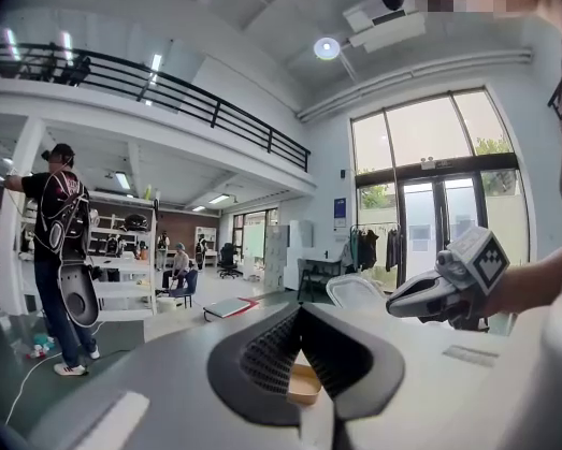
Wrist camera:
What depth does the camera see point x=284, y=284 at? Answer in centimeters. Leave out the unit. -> 387.5
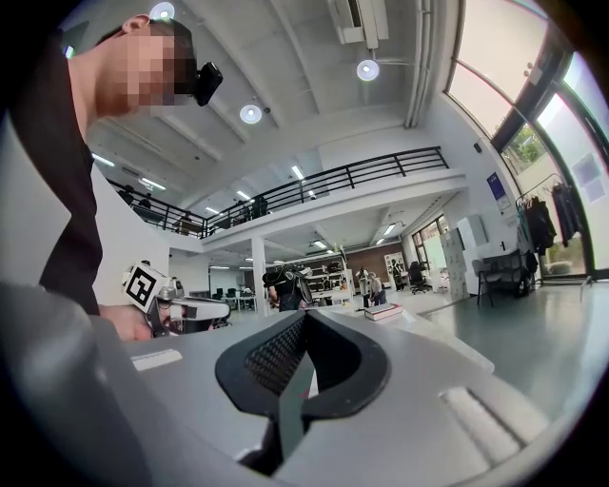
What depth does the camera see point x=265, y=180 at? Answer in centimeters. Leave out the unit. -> 632.3
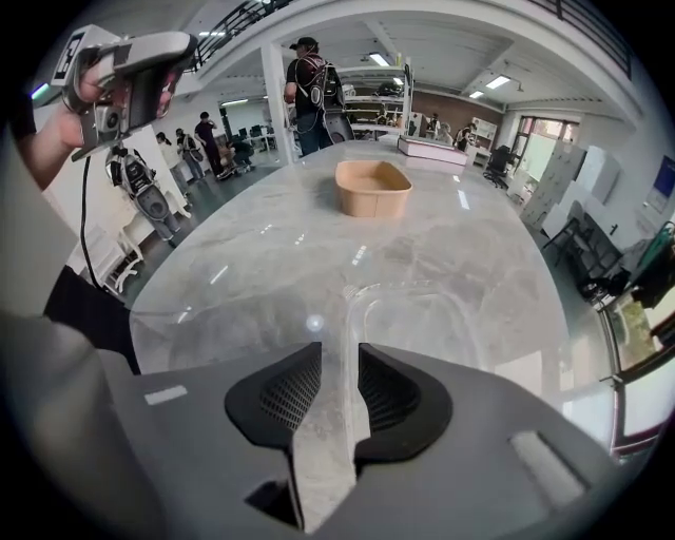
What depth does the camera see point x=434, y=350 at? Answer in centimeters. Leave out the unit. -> 12.3
